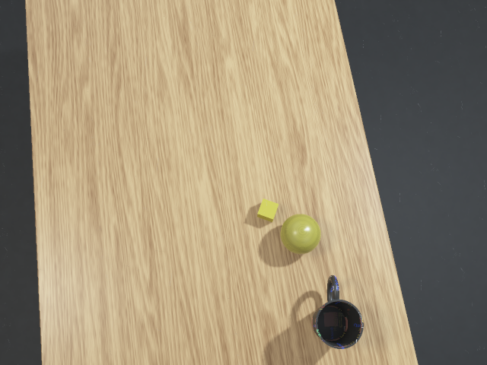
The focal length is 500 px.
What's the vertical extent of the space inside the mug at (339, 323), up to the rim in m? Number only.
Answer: 0.090
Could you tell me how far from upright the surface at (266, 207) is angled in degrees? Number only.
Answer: 90
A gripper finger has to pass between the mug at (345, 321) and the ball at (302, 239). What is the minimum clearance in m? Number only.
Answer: 0.050
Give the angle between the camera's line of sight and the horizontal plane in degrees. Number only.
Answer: 75
